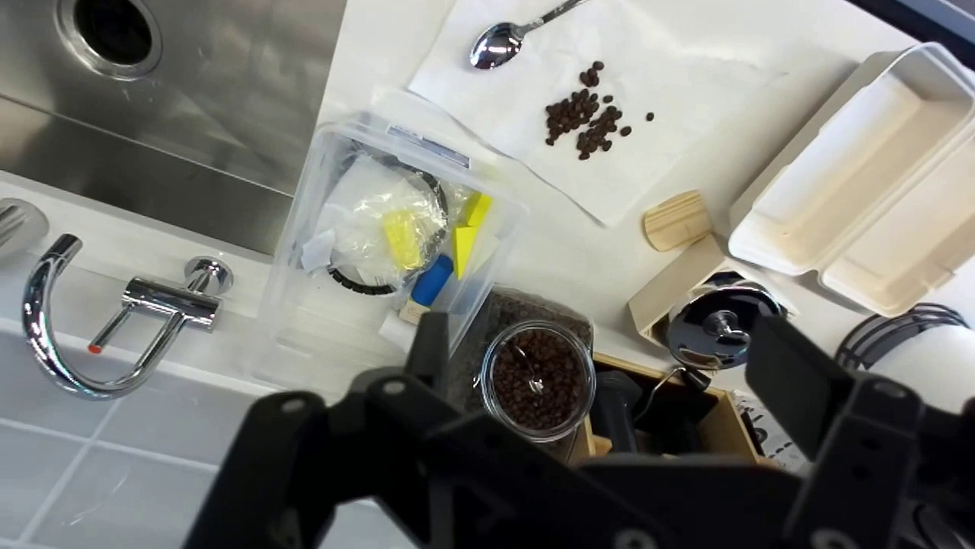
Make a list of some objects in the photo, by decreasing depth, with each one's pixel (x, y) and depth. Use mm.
- wooden box: [721, 430]; 780 mm
- clear plastic bin: [315, 332]; 729 mm
- stainless steel sink: [197, 116]; 728 mm
- blue plastic object: [428, 285]; 655 mm
- chrome faucet: [195, 305]; 639 mm
- glass jar: [543, 369]; 612 mm
- white takeout container: [874, 195]; 590 mm
- white paper sheet: [671, 94]; 551 mm
- metal spoon: [499, 43]; 504 mm

